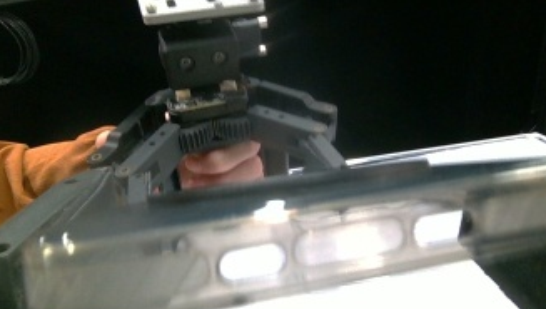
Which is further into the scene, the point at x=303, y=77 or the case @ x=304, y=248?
In terms of distance to the camera, between the point at x=303, y=77 and the case @ x=304, y=248 the larger belongs to the point at x=303, y=77.
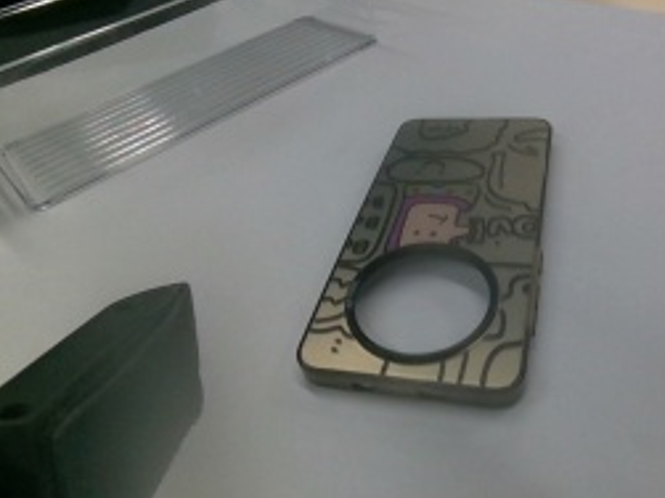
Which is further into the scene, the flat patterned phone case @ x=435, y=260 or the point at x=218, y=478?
In terms of distance to the camera, between the flat patterned phone case @ x=435, y=260 and the point at x=218, y=478 the larger belongs to the flat patterned phone case @ x=435, y=260.
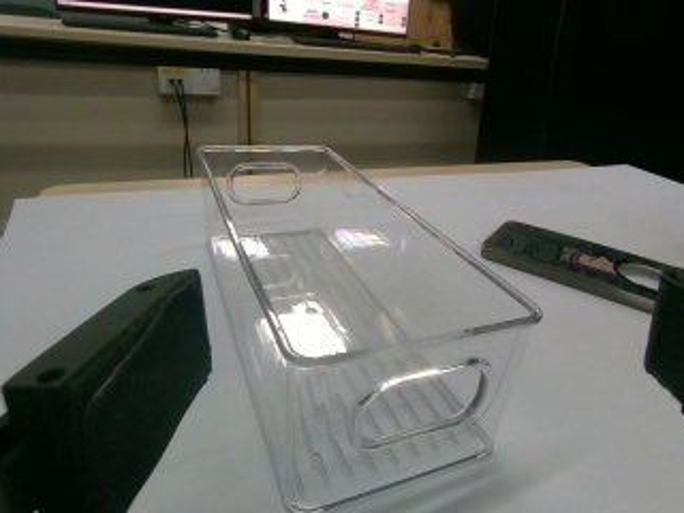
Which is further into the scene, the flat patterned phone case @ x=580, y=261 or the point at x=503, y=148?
In terms of distance to the camera, between the flat patterned phone case @ x=580, y=261 and the point at x=503, y=148 the larger belongs to the point at x=503, y=148.
